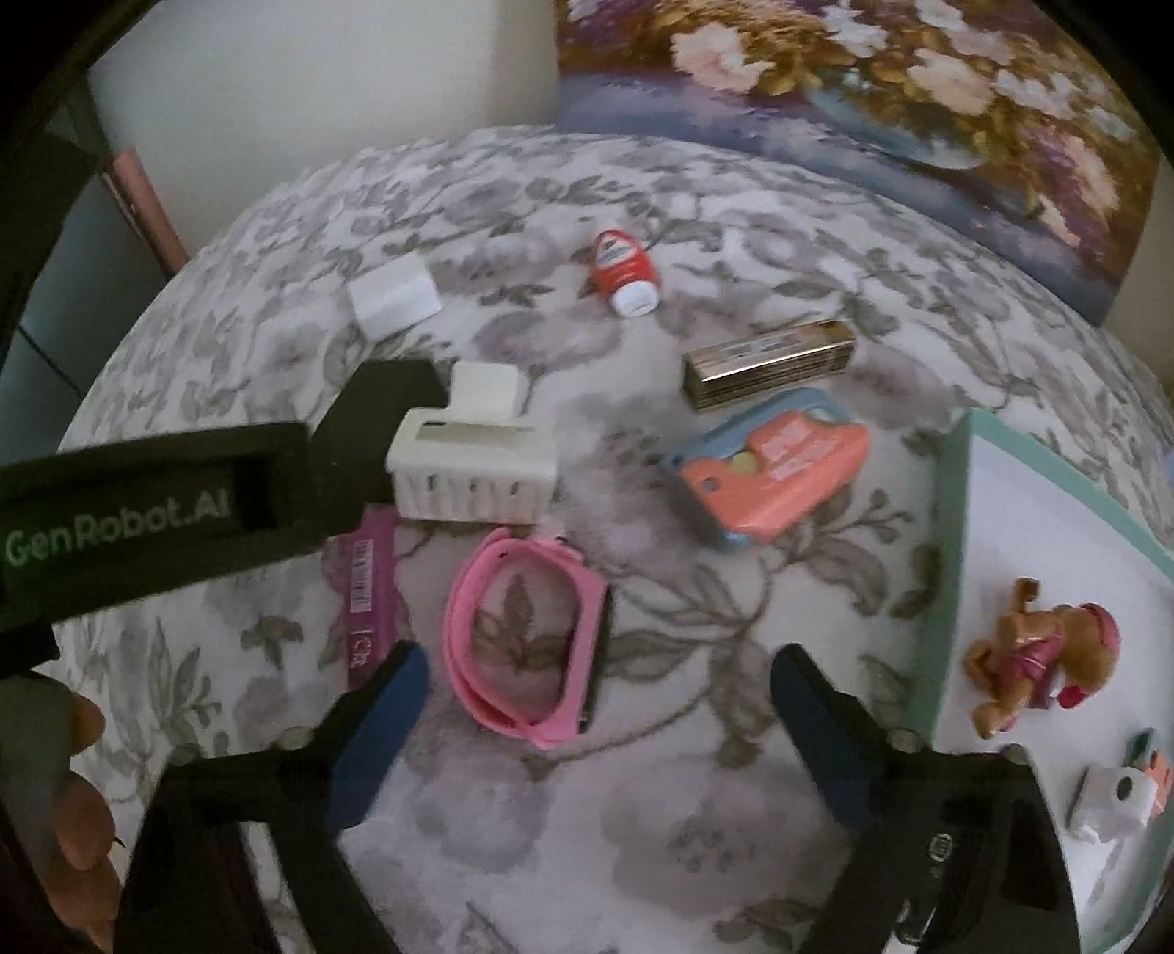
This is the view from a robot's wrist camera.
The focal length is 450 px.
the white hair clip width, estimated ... 2.0 inches
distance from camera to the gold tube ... 6.1 inches
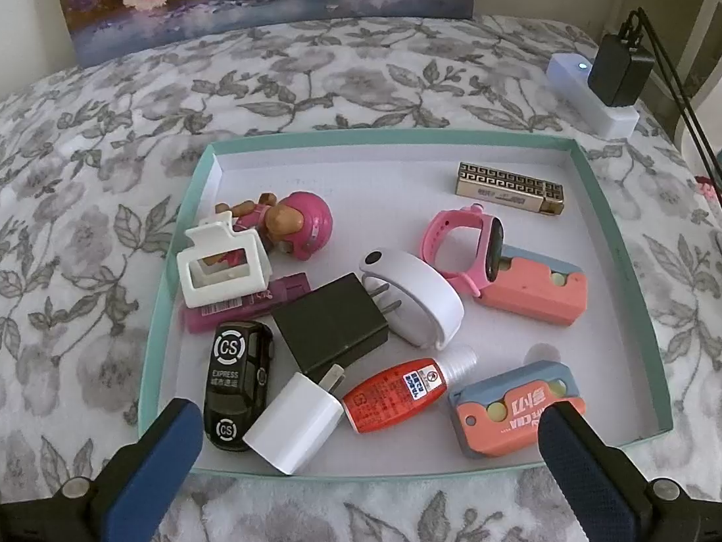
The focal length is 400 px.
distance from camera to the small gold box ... 10.7 inches
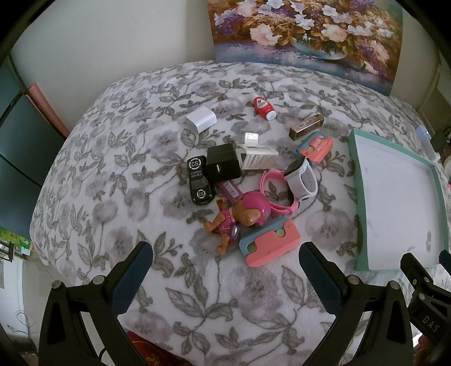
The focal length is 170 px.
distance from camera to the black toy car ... 9.0 inches
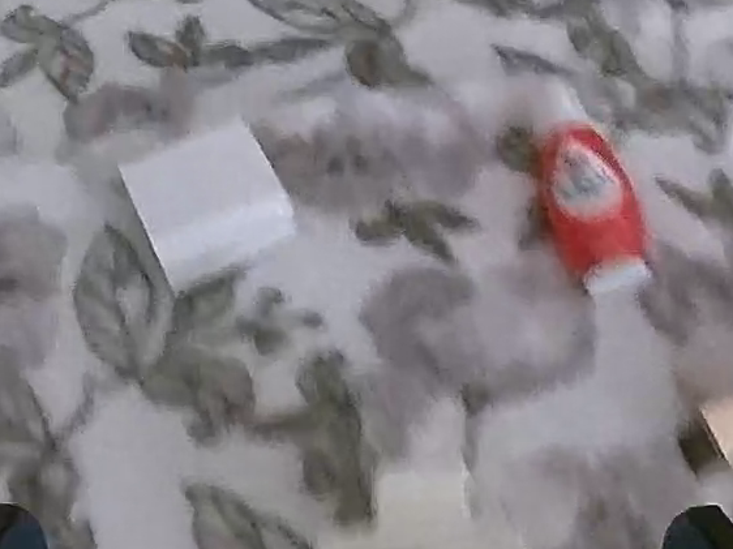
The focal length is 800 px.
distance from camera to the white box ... 9.1 inches
